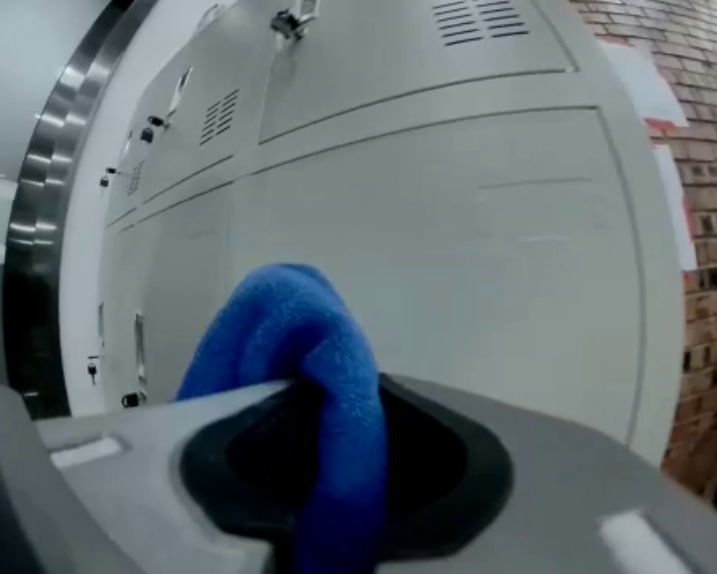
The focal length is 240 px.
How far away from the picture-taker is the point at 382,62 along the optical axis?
145 mm

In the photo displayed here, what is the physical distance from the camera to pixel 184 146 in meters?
0.260

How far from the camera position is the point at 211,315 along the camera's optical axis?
0.697 feet

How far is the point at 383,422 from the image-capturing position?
0.297 feet

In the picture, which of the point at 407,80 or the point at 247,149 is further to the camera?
the point at 247,149

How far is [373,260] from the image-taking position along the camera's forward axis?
0.148 m

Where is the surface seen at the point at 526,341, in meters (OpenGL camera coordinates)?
(0.086, -0.030, -0.114)

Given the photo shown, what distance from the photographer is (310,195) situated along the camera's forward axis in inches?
6.62

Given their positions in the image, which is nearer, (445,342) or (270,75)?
(445,342)

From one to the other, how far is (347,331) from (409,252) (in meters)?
0.068

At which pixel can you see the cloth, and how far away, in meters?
(300, 373), 0.096 meters

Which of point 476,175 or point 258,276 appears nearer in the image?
point 258,276

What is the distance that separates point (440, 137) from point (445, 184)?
1.29 inches

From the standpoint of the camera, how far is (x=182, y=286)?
237 mm

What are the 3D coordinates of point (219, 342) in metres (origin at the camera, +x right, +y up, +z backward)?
(-0.059, -0.025, -0.096)

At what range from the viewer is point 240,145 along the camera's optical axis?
20.5 centimetres

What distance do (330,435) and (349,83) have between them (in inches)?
9.08

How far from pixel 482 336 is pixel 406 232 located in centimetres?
7.1

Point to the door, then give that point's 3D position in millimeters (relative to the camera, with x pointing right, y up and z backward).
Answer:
[479,245], at (65, 21, -123)
